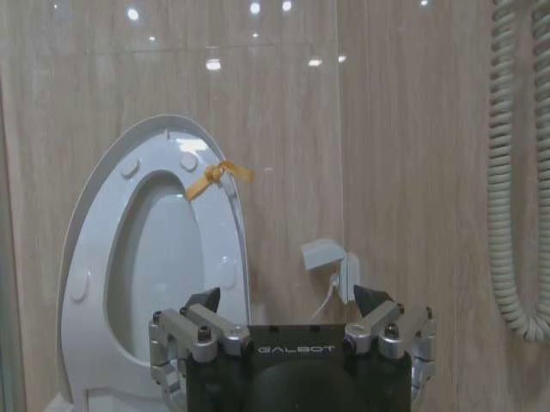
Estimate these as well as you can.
foreground pick, the spot at (x=311, y=238) vs the spot at (x=125, y=377): spot at (x=125, y=377)
distance from camera to the spot at (x=210, y=112) (cm): 90.2
spatial distance the spot at (x=311, y=238) to the spot at (x=5, y=278) (cm): 96.8
